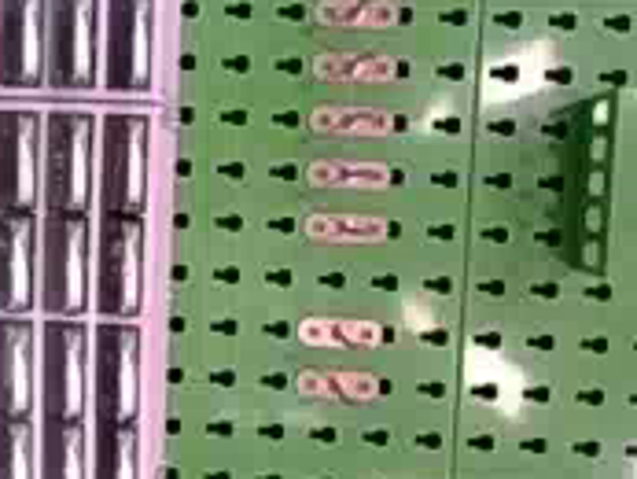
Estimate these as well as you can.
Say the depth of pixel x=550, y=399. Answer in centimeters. 78.6 centimeters.
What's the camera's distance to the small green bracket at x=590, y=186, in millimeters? 731 millimeters.
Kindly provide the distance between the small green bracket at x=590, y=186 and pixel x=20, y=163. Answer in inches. 19.0 inches.
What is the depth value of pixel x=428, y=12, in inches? 29.7 inches.
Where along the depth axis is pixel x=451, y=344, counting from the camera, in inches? 30.4 inches.
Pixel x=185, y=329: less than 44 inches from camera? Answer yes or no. Yes.
